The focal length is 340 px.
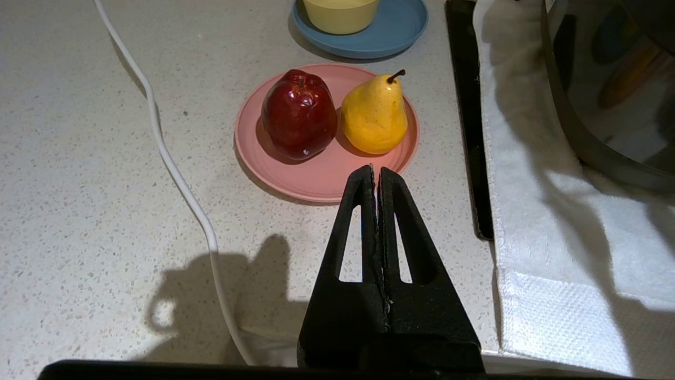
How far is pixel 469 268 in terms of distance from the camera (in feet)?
1.06

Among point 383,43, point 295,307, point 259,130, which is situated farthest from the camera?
point 383,43

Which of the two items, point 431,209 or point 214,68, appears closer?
point 431,209

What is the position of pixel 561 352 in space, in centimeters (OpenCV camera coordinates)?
(18.2, 12.9, 28.0)

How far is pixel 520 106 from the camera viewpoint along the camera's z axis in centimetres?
42.5

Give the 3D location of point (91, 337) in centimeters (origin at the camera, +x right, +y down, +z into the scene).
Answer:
(-20.2, 11.6, 27.8)

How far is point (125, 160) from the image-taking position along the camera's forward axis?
14.58 inches

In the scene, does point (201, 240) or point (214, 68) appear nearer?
point (201, 240)

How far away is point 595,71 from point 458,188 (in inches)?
6.40

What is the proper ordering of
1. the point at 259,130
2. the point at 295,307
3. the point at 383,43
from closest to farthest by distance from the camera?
the point at 295,307 < the point at 259,130 < the point at 383,43

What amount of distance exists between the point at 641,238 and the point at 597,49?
187 mm

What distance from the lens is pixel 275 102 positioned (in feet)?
1.03

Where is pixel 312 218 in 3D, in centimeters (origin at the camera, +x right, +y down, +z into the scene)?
(-2.7, 2.3, 34.3)

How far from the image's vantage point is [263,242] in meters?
0.33

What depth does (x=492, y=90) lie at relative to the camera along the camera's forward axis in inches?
17.34

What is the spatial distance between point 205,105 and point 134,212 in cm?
15.6

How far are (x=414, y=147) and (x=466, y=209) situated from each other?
0.09 meters

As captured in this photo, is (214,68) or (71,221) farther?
(214,68)

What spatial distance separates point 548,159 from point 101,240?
471 millimetres

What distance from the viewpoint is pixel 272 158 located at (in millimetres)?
372

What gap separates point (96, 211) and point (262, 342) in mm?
213

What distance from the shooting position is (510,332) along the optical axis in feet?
0.95

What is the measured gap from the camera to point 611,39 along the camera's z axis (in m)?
0.29
